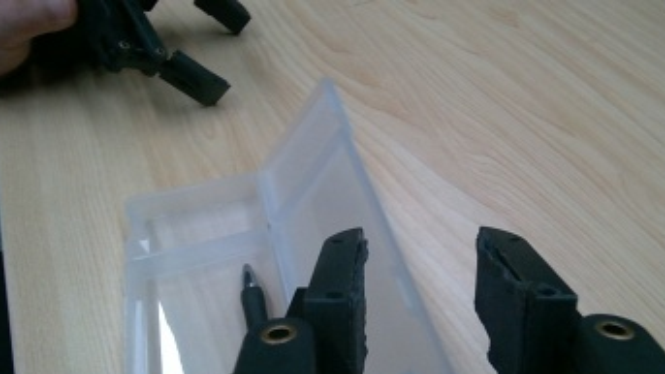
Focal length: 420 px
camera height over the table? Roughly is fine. The camera is at 202 mm.
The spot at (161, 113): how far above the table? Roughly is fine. Its height is 0 mm.
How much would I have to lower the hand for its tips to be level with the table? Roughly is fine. I'd estimate 107 mm.
